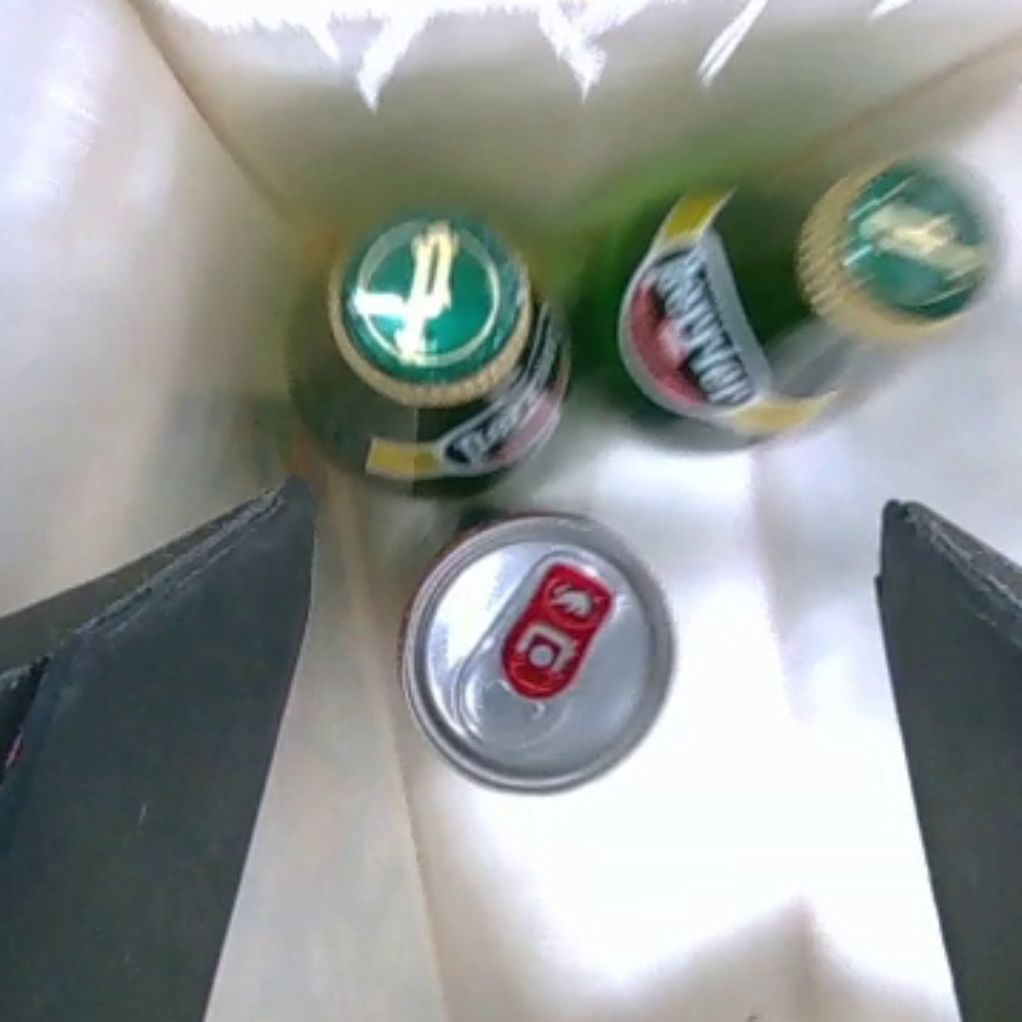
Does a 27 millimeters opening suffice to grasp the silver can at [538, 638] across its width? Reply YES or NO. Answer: NO
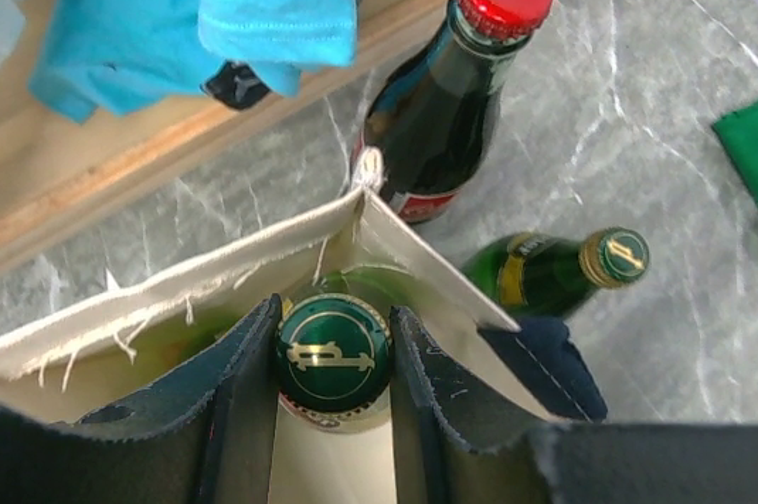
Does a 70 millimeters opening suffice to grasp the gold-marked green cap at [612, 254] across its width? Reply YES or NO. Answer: YES
